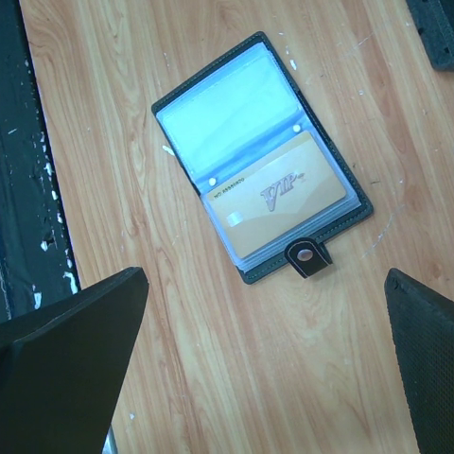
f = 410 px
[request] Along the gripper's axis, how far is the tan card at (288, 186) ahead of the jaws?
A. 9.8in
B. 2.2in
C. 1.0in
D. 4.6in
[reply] D
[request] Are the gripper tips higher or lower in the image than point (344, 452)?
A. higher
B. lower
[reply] A
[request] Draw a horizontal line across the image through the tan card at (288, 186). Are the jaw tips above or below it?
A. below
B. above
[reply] A
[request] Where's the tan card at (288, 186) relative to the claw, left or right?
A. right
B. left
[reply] A
